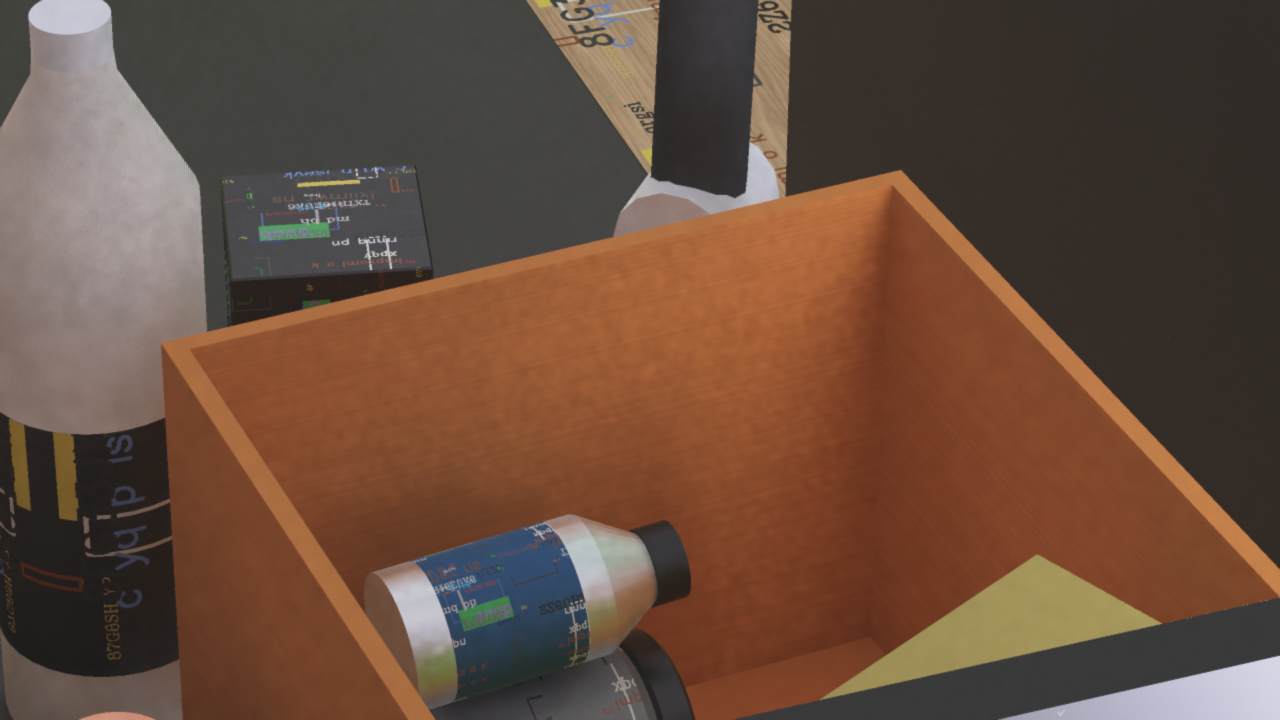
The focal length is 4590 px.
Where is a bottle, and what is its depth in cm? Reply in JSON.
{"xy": [522, 603], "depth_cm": 165.4}
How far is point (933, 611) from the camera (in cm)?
181.0
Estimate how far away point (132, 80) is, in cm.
225.1
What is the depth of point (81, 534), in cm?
175.1
